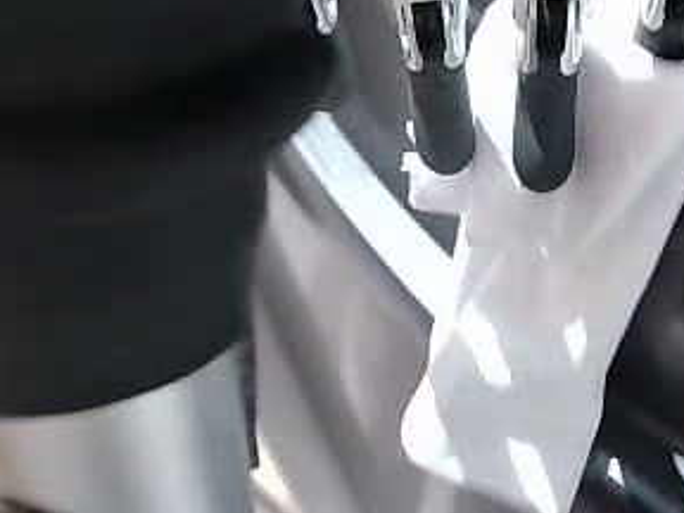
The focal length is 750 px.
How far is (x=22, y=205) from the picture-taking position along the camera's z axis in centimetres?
5.6

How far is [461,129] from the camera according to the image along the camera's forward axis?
0.519 feet

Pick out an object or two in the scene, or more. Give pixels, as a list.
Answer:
- white cloth (542, 366)

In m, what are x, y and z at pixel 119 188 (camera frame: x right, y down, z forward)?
(-0.015, -0.005, 0.057)

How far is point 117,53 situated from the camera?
0.175 ft

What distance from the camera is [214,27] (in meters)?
0.06

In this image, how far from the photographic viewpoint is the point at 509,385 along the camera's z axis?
0.17 metres

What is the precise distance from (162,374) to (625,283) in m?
0.11

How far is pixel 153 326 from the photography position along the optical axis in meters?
0.07

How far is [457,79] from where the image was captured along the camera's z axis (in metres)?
0.15

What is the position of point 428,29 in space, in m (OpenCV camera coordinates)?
(0.016, -0.042, 0.140)

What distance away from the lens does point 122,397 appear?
0.223 feet
